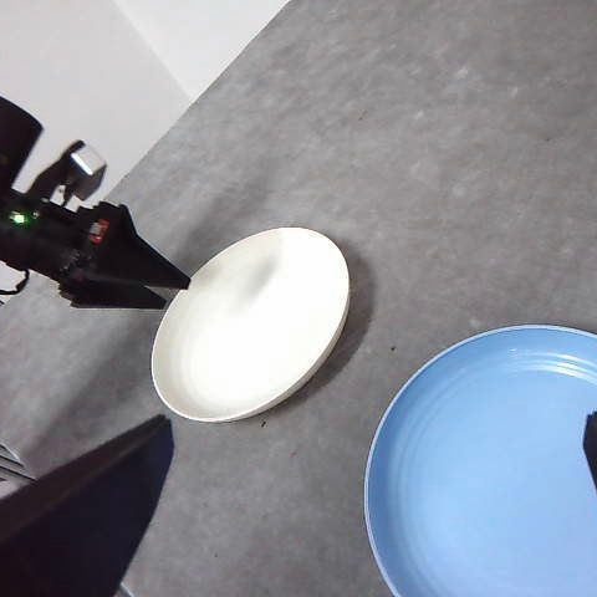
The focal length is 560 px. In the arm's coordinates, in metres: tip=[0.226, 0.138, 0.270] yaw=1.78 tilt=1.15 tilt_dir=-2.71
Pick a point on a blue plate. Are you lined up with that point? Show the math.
Blue plate: pixel (483, 506)
Going straight down, the gripper lands: below the picture
Offset right in the picture ≈ -0.039 m
Offset up in the picture ≈ 0.074 m
Picture right, in the arm's axes = (cos(yaw), sin(yaw)) = (cos(1.78), sin(1.78)) = (-0.208, 0.978)
Picture up, in the arm's axes = (-sin(yaw), cos(yaw)) = (-0.978, -0.208)
Move = offset right × picture right + offset up × picture up = -0.039 × (-0.208, 0.978) + 0.074 × (-0.978, -0.208) = (-0.064, -0.054) m
New position = tip + move = (0.226, 0.138) + (-0.064, -0.054) = (0.162, 0.084) m
Length of the move = √((-0.064)² + (-0.054)²) = 0.084 m
Lined up (within 0.02 m)? 0.084 ≥ 0.02, so no
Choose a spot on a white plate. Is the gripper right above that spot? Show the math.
White plate: pixel (259, 317)
Going straight down, the gripper lands: below the picture
Offset right in the picture ≈ -0.224 m
Offset up in the picture ≈ 0.271 m
Picture right, in the arm's axes = (cos(yaw), sin(yaw)) = (cos(1.78), sin(1.78)) = (-0.208, 0.978)
Picture up, in the arm's axes = (-sin(yaw), cos(yaw)) = (-0.978, -0.208)
Move = offset right × picture right + offset up × picture up = -0.224 × (-0.208, 0.978) + 0.271 × (-0.978, -0.208) = (-0.218, -0.275) m
New position = tip + move = (0.226, 0.138) + (-0.218, -0.275) = (0.008, -0.137) m
Length of the move = √((-0.218)² + (-0.275)²) = 0.351 m
Lined up (within 0.02 m)? 0.351 ≥ 0.02, so no
